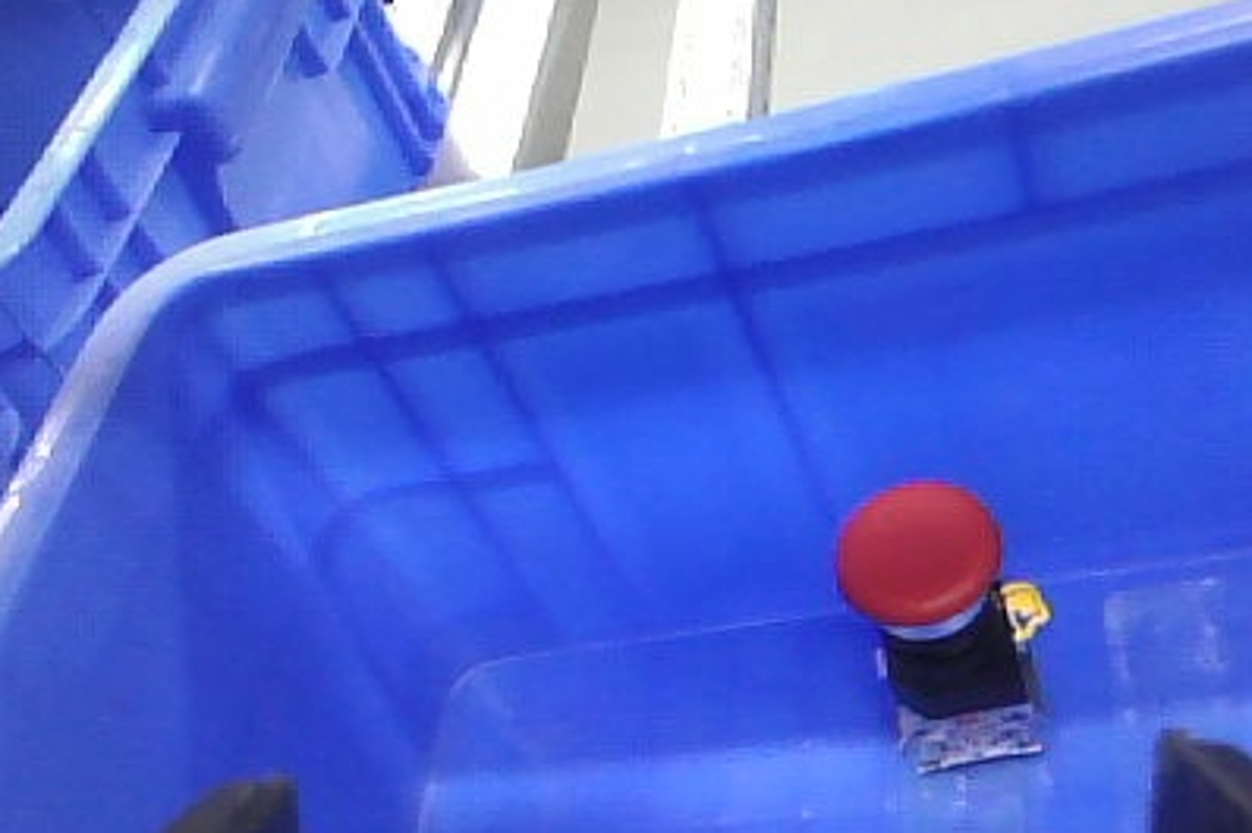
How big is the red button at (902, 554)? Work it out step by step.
True size ≈ 3.7 cm
Edge pixels: (838, 554), (1001, 554)
Apparent size = 1001 - 838 = 163 px
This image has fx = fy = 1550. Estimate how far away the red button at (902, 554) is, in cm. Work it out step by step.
Distance from the camera = focal length · true size / apparent size = 1550 · 3.7 / 163 = 35.2 cm
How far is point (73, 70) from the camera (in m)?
0.699
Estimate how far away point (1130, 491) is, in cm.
39.8
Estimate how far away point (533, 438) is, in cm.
39.8
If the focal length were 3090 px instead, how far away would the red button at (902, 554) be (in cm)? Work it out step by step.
Distance from the camera = focal length · true size / apparent size = 3090 · 3.7 / 163 = 70.1 cm
